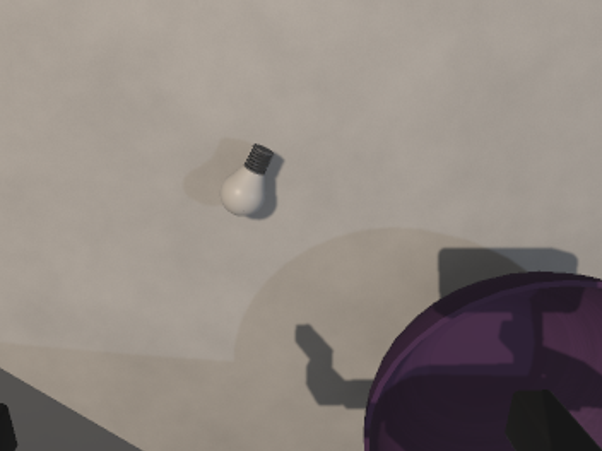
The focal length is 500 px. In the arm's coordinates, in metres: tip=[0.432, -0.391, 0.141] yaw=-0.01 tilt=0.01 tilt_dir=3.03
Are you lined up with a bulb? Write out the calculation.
Bulb: pixel (247, 183)
Spot straight below the gripper: (260, 182)
Gap right in the image ≈ -0.007 m
Gap up in the image ≈ 0.000 m
Image right, in the arm's axes = (cos(yaw), sin(yaw)) = (cos(-0.01), sin(-0.01)) = (1.000, -0.010)
Image up, in the arm's axes = (-sin(yaw), cos(yaw)) = (0.010, 1.000)
Move = gap right × image right + gap up × image up = -0.007 × (1.000, -0.010) + 0.000 × (0.010, 1.000) = (-0.007, 0.000) m
Target = tip + move = (0.432, -0.391) + (-0.007, 0.000) = (0.425, -0.391) m
Distance to move = √((-0.007)² + 0.000²) = 0.007 m
Lined up (within 0.02 m)? 0.007 < 0.02, so yes
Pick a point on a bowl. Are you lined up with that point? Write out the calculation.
Bowl: pixel (520, 345)
Spot straight below the gripper: (260, 182)
Gap right in the image ≈ 0.157 m
Gap up in the image ≈ -0.113 m
Image right, in the arm's axes = (cos(yaw), sin(yaw)) = (cos(-0.01), sin(-0.01)) = (1.000, -0.010)
Image up, in the arm's axes = (-sin(yaw), cos(yaw)) = (0.010, 1.000)
Move = gap right × image right + gap up × image up = 0.157 × (1.000, -0.010) + (-0.113) × (0.010, 1.000) = (0.156, -0.115) m
Target = tip + move = (0.432, -0.391) + (0.156, -0.115) = (0.588, -0.506) m
Distance to move = √(0.156² + (-0.115)²) = 0.194 m
Lined up (within 0.02 m)? 0.194 ≥ 0.02, so no
